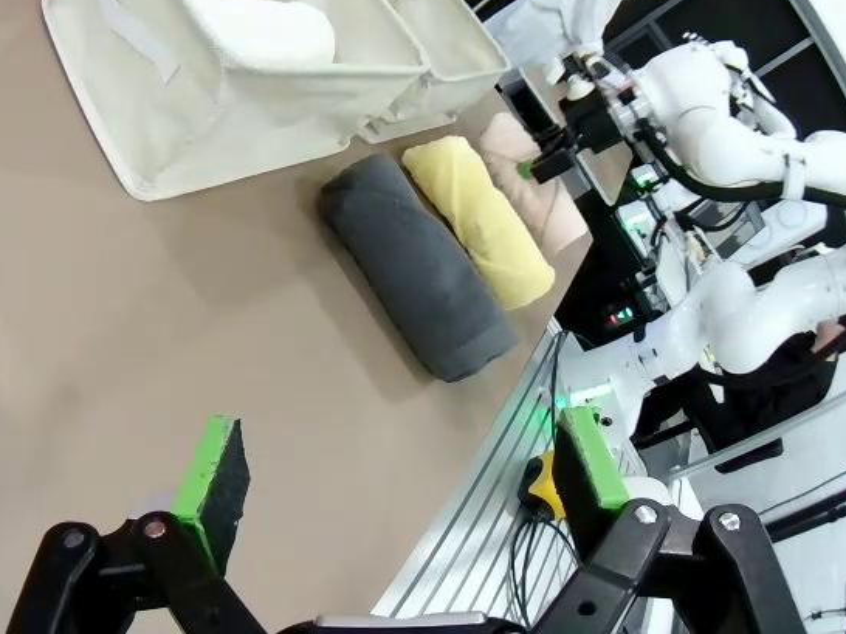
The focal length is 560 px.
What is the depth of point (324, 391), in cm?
41.3
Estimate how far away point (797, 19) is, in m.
2.987
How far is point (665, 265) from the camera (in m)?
2.064
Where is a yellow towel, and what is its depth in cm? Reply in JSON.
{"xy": [447, 168], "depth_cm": 62.2}
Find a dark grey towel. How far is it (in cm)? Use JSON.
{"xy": [433, 293], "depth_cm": 46.7}
